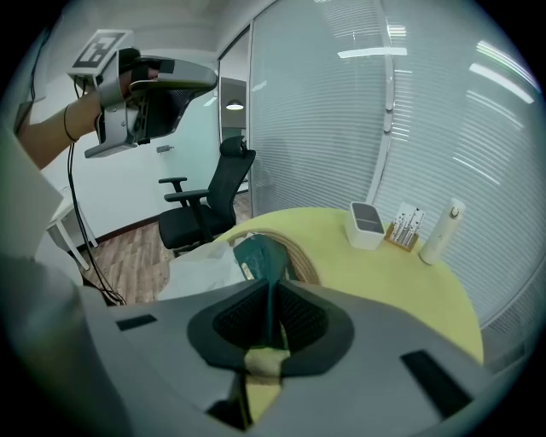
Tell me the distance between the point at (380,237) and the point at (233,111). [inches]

111.7

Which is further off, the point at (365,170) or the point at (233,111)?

point at (233,111)

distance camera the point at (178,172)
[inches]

55.3

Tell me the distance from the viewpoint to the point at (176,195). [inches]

20.4

